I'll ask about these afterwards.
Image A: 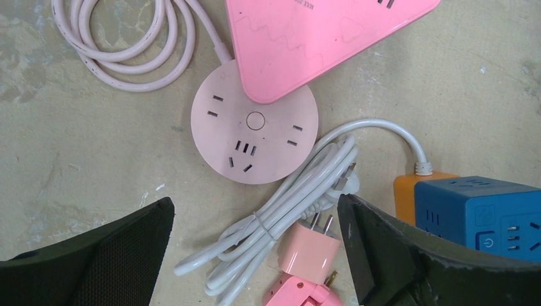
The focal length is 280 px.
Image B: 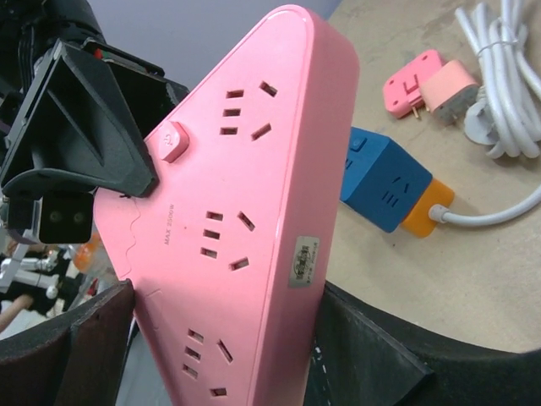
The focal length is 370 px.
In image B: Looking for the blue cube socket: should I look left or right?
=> right
